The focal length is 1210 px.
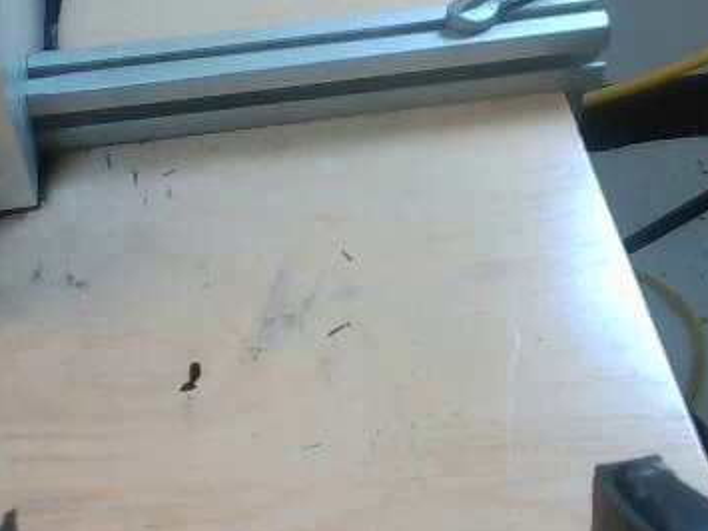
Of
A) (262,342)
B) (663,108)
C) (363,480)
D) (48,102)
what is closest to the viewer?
(363,480)

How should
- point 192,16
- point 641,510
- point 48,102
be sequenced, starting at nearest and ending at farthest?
point 641,510 < point 48,102 < point 192,16

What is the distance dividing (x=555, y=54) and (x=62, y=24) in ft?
0.755

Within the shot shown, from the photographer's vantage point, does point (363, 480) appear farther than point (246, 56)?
No

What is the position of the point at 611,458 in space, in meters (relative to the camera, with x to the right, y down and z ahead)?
(0.082, 0.062, 0.396)

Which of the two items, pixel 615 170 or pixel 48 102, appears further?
pixel 615 170

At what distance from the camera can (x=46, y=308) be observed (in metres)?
0.448

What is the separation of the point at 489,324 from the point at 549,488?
0.231ft

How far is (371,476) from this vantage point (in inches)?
15.47

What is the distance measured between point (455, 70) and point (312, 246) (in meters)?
0.105

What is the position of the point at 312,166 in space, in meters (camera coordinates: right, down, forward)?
(-0.017, -0.040, 0.498)

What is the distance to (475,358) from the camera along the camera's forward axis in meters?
0.425

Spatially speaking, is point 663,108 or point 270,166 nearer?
point 270,166

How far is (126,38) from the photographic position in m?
0.565

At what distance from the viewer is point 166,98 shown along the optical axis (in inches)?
19.62

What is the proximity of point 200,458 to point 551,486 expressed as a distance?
11.3 cm

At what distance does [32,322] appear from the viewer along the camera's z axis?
1.455ft

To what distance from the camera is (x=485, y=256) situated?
45.9 cm

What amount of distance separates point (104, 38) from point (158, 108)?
81mm

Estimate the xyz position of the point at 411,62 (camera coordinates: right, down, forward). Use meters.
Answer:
(0.023, -0.083, 0.504)

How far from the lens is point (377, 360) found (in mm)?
427

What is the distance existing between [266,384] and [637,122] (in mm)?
1331

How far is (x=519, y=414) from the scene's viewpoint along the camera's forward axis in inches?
16.07
